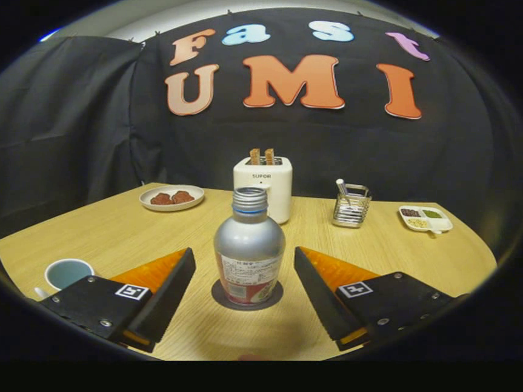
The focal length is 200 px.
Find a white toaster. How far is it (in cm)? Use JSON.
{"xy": [264, 176], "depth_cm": 45.1}
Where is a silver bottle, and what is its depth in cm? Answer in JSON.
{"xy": [250, 235], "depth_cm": 17.7}
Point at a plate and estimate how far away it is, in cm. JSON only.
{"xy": [164, 208], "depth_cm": 52.6}
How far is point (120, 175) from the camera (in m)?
0.89
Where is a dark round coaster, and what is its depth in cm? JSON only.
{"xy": [218, 292], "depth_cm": 25.2}
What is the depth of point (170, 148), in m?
0.97
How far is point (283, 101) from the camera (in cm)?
70.5
